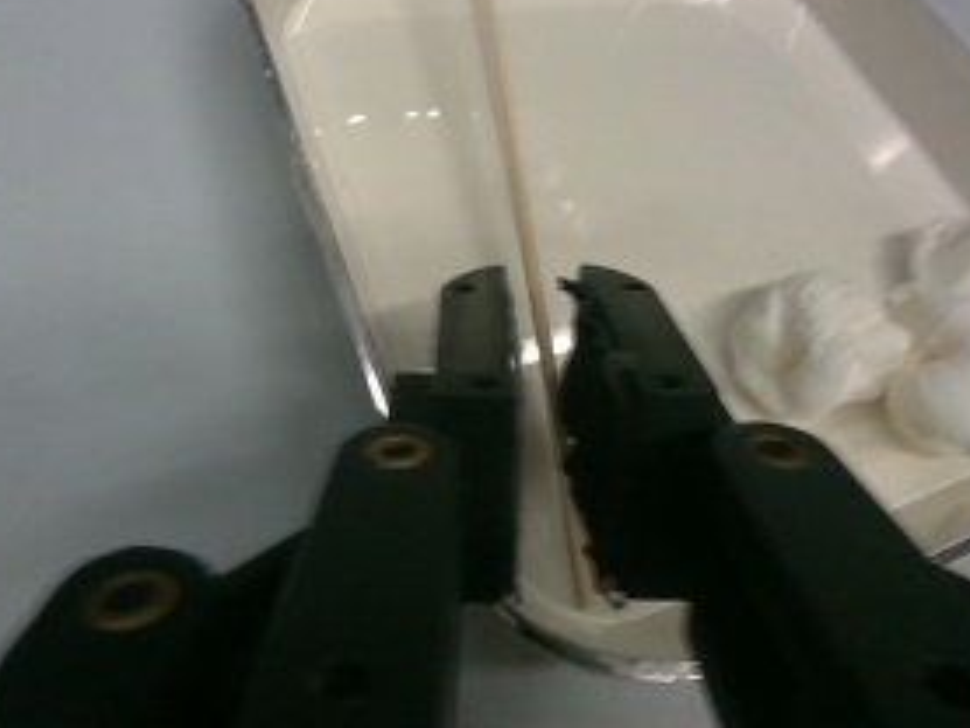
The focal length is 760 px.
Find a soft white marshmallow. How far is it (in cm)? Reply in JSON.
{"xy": [817, 348], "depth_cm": 12.8}
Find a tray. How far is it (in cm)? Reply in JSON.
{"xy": [761, 117], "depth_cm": 16.7}
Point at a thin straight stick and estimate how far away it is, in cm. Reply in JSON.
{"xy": [492, 78], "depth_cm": 15.5}
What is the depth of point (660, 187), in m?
0.149
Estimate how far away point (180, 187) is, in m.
0.127
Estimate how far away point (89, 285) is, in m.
0.115
